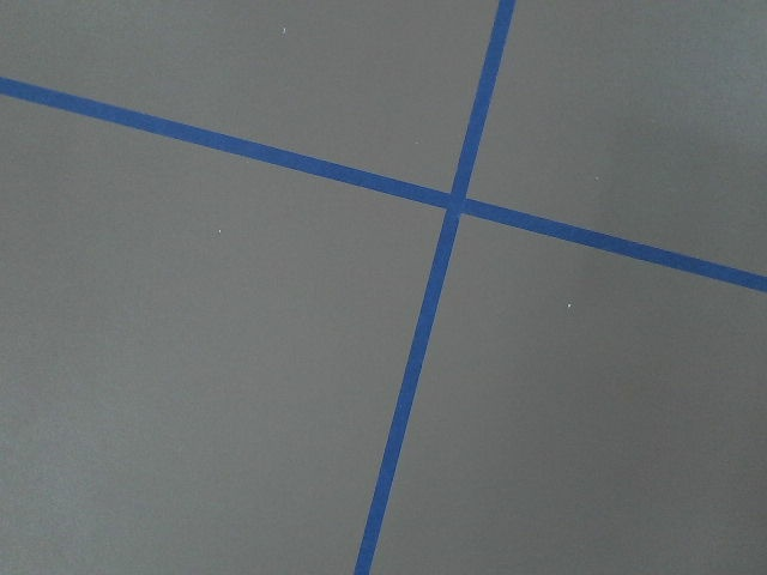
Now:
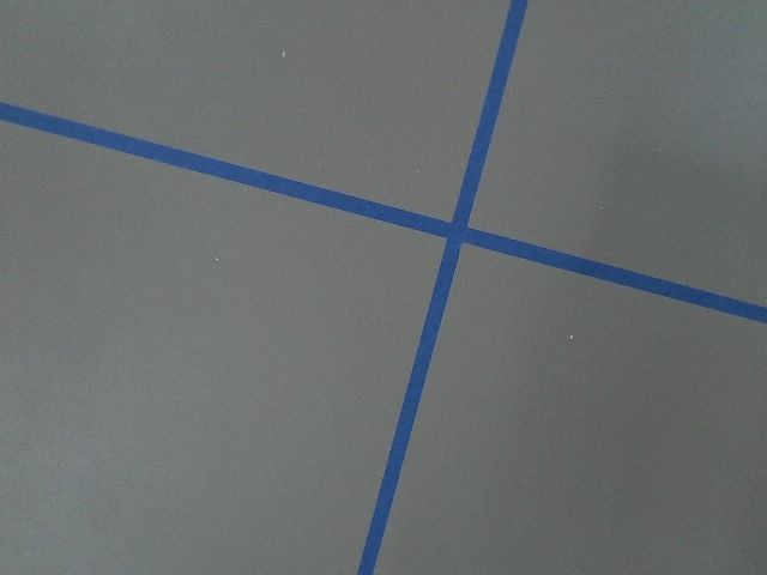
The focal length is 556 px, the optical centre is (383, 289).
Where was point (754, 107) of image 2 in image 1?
[745, 78]
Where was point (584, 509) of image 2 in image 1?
[586, 480]
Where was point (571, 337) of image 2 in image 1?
[570, 306]
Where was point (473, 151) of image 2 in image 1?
[471, 123]
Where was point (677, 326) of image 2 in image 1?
[675, 295]
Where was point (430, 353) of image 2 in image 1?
[431, 324]
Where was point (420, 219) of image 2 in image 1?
[419, 191]
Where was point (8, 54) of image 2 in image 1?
[14, 31]
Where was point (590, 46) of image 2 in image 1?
[583, 20]
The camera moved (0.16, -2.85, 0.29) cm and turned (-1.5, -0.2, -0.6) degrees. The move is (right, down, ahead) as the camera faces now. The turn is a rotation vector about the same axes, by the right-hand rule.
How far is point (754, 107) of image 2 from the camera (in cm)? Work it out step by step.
In image 1: (745, 78)
Lens distortion: small
With the camera's turn undone = (745, 78) rotated by (1.5, 0.2, 0.6) degrees = (754, 65)
Disparity in y = 65 - 107 = -42 px
Pixels from centre = 65 - 289 = -224 px
Depth = (focal length * move down - pixels from centre * move ahead) / disparity = (556 * (-2.85) - (-224) * 0.29) / (-42) = (-1584.6 - (-64.96)) / (-42) = -1519.64 / (-42) = 36.2 cm
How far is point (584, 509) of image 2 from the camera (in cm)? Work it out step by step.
In image 1: (586, 480)
Lens distortion: small
With the camera's turn undone = (586, 480) rotated by (1.5, 0.2, 0.6) degrees = (585, 466)
Disparity in y = 466 - 509 = -43 px
Pixels from centre = 466 - 289 = 177 px
Depth = (focal length * move down - pixels from centre * move ahead) / disparity = (556 * (-2.85) - 177 * 0.29) / (-43) = (-1584.6 - 51.33) / (-43) = -1635.93 / (-43) = 38.0 cm
